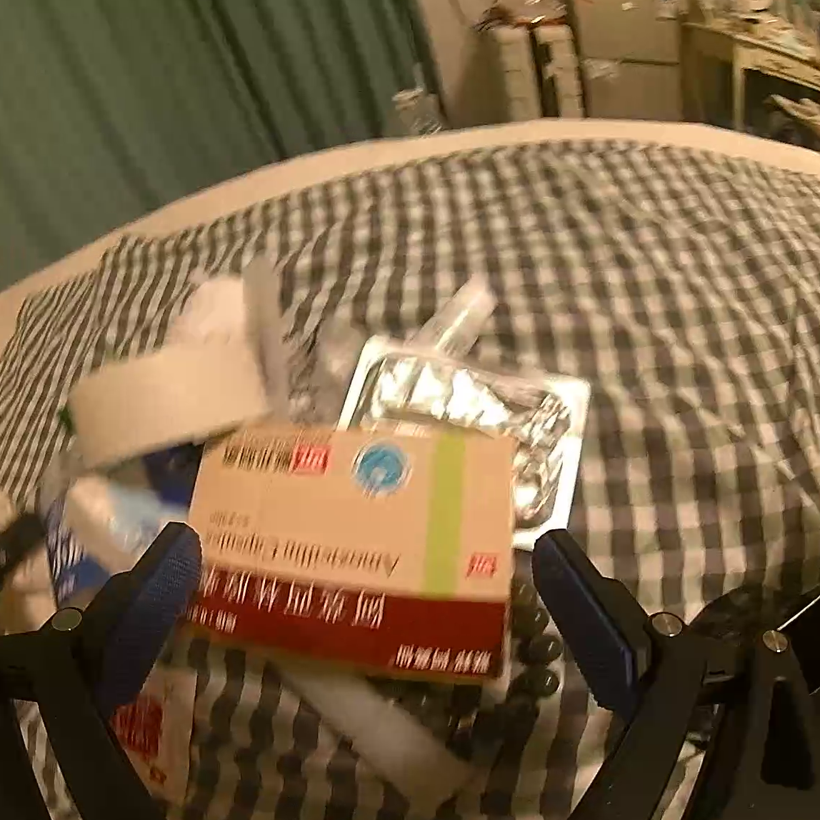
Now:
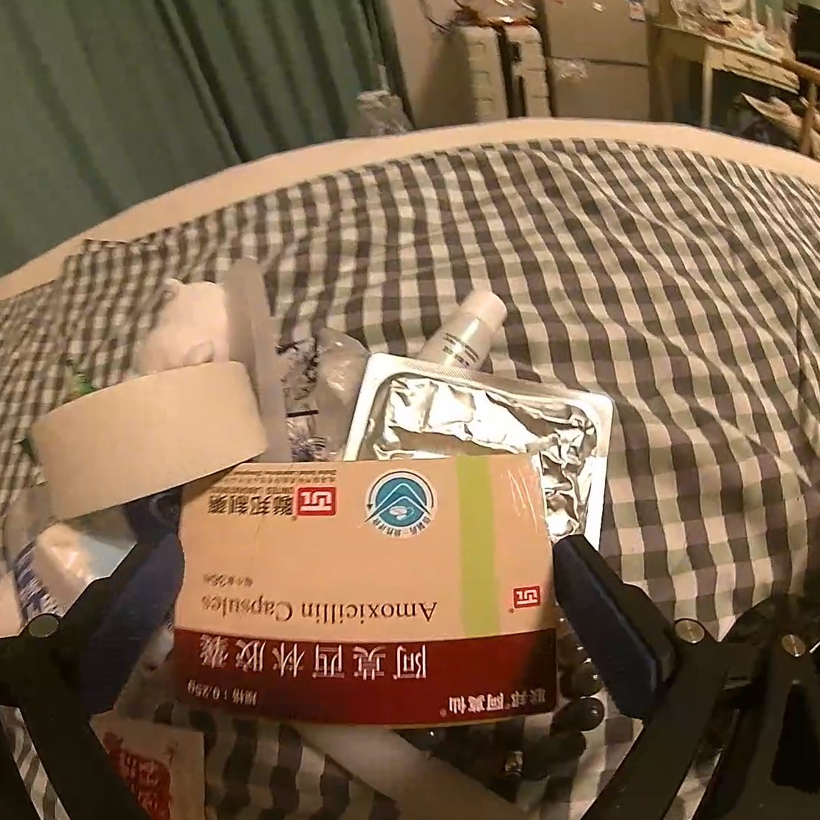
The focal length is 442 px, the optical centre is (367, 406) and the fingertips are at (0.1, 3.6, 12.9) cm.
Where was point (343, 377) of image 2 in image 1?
[342, 358]
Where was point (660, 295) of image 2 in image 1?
[652, 288]
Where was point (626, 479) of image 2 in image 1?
[599, 460]
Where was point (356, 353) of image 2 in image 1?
[355, 338]
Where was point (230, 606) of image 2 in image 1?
[227, 543]
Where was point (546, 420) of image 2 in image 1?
[519, 402]
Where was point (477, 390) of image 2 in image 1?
[457, 371]
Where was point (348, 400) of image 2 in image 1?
[345, 379]
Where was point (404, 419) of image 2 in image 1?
[389, 396]
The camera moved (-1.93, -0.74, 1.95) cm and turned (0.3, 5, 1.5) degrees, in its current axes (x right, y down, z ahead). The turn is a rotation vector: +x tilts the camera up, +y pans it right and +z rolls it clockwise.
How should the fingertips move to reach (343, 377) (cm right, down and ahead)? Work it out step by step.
Match in image 1: (342, 358)
Lens distortion: small
Without the rotation = (342, 358) rotated by (-0.3, -5, -1.5) degrees = (302, 361)
Disparity in x = 302 - 343 = -41 px
Pixels from centre = 302 - 367 = -65 px
Depth = (focal length × move right - pixels from centre × move ahead) / disparity = (442 × (-1.93) - (-65) × 1.95) / (-41) = (-853.06 - (-126.75)) / (-41) = -726.31 / (-41) = 17.7 cm
Right of the camera = (x - centre x) × depth / focal length = (343 - 367) × 17.7 / 442 = -1.0 cm
Down from the camera = (y - centre y) × depth / focal length = (377 - 406) × 17.7 / 442 = -1.2 cm
From the fingertips = (right, down, depth) - fingertips = (-1.0, -1.2, 17.7) - (0.1, 3.6, 12.9) = (-1.1, -4.8, 4.8) cm
If I closed now, would that point be between the fingertips? no
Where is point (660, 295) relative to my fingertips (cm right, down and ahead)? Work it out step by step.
Match in image 1: (652, 288)
Lens distortion: too large to triangulate
Depth ≈ 18.5 cm
Right of the camera ≈ 15.0 cm
Down from the camera ≈ -5.7 cm
From the fingertips = (right, down, depth) - fingertips = (15.0, -5.7, 18.5) - (0.1, 3.6, 12.9) = (14.9, -9.3, 5.6) cm
If I closed now, would that point be between the fingertips? no
